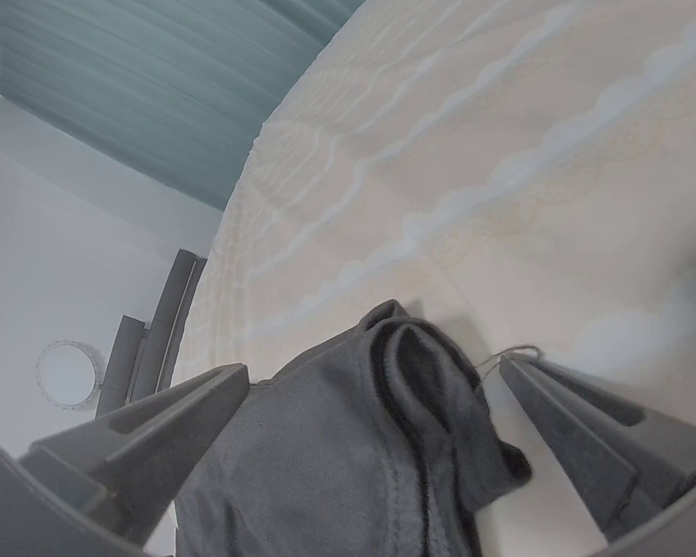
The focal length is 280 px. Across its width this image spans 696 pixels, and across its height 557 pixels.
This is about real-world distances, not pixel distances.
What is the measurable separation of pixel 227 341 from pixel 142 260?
217.6 cm

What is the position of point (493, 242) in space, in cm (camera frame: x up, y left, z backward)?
(1.2, -5.6, -9.7)

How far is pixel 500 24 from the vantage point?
0.121m

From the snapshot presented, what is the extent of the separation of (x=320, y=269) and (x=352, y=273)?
0.137 feet

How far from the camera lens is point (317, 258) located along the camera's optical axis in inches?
8.36

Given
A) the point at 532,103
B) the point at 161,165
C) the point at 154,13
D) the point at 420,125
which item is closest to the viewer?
the point at 532,103

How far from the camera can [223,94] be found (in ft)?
4.456

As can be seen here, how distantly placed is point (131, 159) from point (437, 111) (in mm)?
2532

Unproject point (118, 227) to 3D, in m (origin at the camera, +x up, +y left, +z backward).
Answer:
(0.309, 1.729, -1.714)

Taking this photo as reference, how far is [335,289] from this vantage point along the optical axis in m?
0.179

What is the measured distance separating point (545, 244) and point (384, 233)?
0.088m

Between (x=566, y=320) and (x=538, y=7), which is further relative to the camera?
(x=538, y=7)

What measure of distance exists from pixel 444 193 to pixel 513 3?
164 millimetres

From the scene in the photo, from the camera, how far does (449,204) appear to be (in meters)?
0.120

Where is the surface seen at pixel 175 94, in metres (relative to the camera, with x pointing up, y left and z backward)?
(1.086, 1.105, -1.323)

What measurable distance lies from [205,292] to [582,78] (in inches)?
28.08

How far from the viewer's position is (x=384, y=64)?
0.249 metres

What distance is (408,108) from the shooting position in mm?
177

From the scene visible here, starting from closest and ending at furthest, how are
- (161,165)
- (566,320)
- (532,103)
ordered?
(566,320) < (532,103) < (161,165)

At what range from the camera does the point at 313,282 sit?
0.206m

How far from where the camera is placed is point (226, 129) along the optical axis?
5.228ft

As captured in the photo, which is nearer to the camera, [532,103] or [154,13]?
[532,103]

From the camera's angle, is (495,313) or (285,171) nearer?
(495,313)
